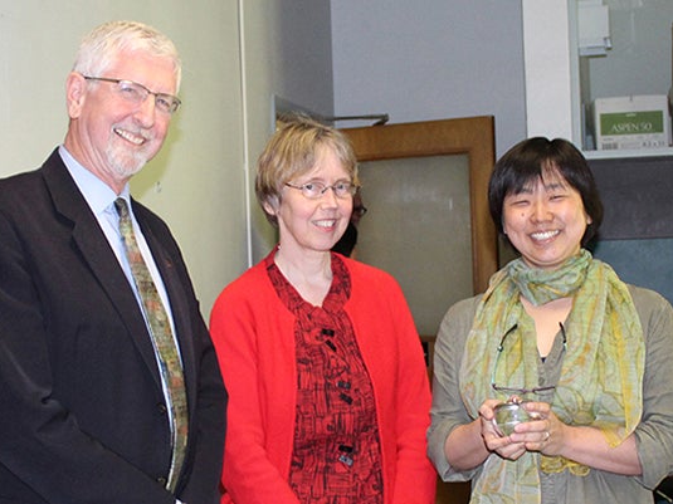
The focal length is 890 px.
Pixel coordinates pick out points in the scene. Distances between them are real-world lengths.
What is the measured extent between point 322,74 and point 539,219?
3.21 meters

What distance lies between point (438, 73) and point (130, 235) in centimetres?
379

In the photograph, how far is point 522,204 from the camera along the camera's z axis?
194 cm

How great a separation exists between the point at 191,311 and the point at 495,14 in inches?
151

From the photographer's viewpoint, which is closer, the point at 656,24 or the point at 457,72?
the point at 656,24

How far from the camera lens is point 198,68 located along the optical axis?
284 centimetres

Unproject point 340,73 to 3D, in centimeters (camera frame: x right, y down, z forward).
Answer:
(2, -106, 528)

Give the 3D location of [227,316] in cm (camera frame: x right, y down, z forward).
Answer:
(-25, 15, 202)

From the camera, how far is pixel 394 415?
2107 millimetres

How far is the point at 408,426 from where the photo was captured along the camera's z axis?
2.11m

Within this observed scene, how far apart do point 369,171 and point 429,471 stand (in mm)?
2877

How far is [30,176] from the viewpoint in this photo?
1.56m

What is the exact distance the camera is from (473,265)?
469cm

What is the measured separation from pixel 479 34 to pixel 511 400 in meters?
3.80

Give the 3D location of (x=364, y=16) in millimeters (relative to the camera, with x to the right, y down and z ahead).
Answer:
(164, -1393, 5263)

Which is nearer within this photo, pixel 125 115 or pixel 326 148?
pixel 125 115

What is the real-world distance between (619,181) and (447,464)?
1.90 meters

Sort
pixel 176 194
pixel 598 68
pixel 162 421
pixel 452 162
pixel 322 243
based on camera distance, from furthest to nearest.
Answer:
pixel 452 162
pixel 598 68
pixel 176 194
pixel 322 243
pixel 162 421

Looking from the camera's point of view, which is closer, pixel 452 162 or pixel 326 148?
pixel 326 148

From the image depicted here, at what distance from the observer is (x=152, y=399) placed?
154 centimetres

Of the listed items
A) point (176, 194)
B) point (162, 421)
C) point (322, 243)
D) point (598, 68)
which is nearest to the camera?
point (162, 421)

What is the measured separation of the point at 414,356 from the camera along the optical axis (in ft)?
7.13

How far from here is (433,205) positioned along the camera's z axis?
4790 millimetres
